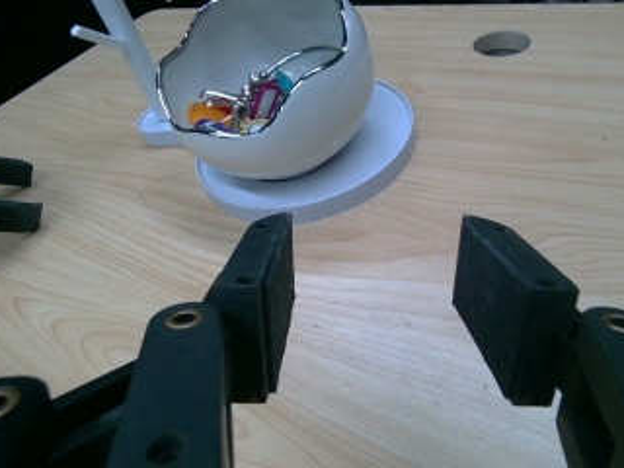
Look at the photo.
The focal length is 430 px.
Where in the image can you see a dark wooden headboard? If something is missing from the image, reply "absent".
absent
Find the distance between the bowl seen at [270, 88] and the camera. If something is missing from the image, reply "absent".
0.293 meters
Please report the distance between the lens and pixel [88, 55].
0.597 meters
